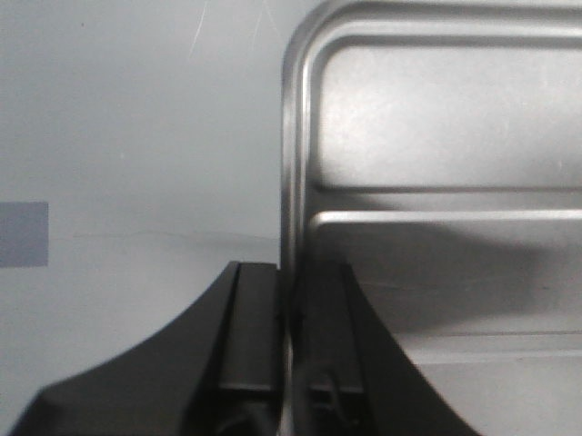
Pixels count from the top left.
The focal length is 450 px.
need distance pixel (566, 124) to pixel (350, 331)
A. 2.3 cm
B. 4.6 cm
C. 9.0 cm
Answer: C
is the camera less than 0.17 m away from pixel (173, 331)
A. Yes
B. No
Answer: A
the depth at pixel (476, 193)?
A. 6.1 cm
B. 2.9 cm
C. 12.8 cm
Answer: C
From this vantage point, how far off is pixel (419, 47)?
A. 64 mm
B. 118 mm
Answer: B
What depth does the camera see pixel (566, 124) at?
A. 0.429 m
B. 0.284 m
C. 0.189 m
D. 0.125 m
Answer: D
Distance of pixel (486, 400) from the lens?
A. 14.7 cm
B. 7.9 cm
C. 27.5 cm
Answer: A
